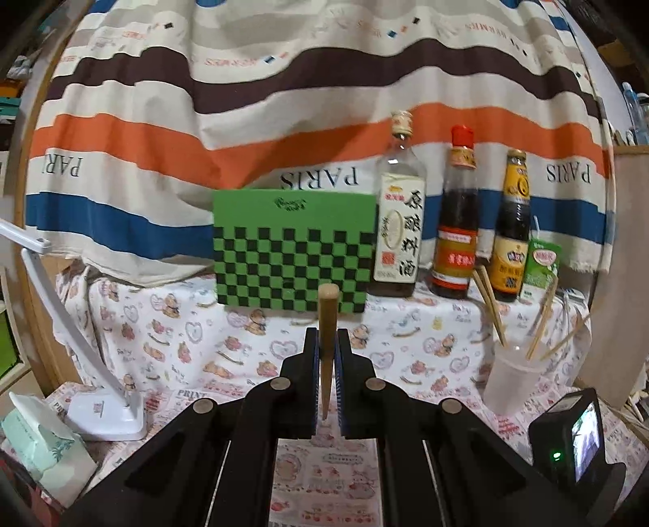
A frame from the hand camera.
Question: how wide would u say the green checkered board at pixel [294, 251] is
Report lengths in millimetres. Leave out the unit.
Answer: 175

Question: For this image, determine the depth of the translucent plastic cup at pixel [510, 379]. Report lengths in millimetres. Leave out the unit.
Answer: 246

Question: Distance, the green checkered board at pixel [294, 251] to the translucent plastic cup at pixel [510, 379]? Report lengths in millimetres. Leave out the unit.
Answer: 333

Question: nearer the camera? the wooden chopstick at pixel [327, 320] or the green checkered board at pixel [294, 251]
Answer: wooden chopstick

